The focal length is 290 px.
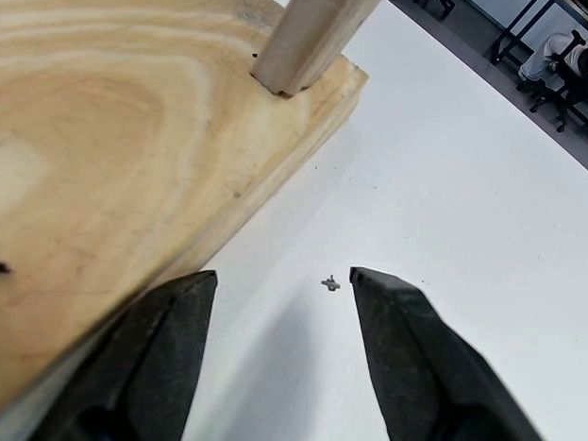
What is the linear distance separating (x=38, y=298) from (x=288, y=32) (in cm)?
12.9

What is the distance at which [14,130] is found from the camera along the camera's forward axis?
0.08 m

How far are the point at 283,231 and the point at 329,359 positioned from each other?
0.06 meters

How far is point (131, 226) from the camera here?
3.16 inches

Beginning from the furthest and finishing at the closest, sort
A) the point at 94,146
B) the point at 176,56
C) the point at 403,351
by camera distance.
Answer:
the point at 176,56
the point at 94,146
the point at 403,351

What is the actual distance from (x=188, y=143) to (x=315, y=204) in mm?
75

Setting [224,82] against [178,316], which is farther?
[224,82]

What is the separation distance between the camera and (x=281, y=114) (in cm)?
13.9

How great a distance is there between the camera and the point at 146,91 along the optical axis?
11.1 cm

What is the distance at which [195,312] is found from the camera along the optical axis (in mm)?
76

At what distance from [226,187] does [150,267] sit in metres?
0.04

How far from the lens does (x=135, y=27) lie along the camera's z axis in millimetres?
129

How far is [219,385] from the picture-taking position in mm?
95

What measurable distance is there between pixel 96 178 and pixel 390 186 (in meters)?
0.16

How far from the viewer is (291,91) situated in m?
0.14

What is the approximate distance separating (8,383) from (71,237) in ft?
0.12

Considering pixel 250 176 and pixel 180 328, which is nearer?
pixel 180 328

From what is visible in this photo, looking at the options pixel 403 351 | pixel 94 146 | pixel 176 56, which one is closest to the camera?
pixel 403 351

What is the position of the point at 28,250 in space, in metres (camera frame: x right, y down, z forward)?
(-0.064, 0.007, 0.068)

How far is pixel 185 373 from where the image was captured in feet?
0.23

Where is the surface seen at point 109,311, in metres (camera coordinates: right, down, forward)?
(-0.046, 0.022, 0.069)

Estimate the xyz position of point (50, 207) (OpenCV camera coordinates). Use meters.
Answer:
(-0.064, -0.003, 0.075)

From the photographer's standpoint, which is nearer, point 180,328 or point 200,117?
point 180,328
